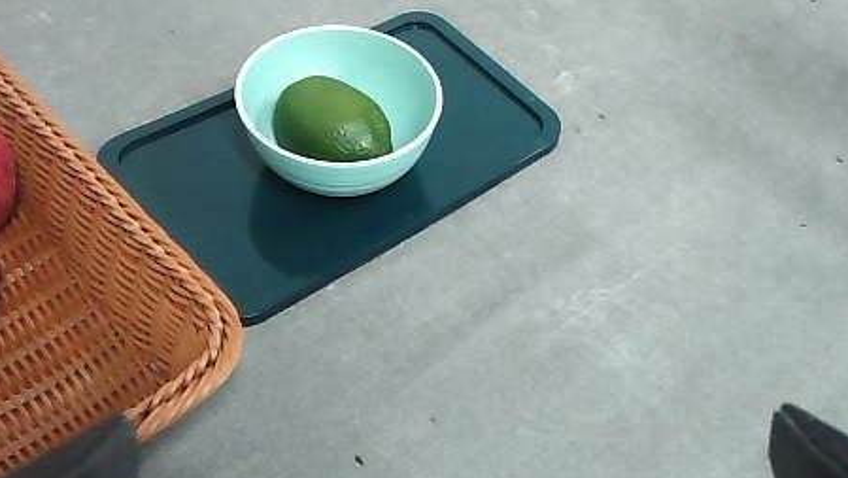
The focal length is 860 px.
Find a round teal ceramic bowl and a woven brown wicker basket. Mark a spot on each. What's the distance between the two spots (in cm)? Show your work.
Round teal ceramic bowl: pixel (339, 176), depth ≈ 48.2 cm
Woven brown wicker basket: pixel (31, 322), depth ≈ 43.9 cm
Gap in the image plane ≈ 16.9 cm
Depth gap = 48.2 - 43.9 = 4.3 cm
Straight-line distance = sqrt(gap in the image plane^2 + depth gap^2) = sqrt(16.9^2 + 4.3^2) = 17.4 cm
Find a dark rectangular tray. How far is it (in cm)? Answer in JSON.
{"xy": [482, 135], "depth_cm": 56.8}
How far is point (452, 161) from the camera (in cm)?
55.1
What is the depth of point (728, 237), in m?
0.54
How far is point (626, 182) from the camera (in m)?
0.56
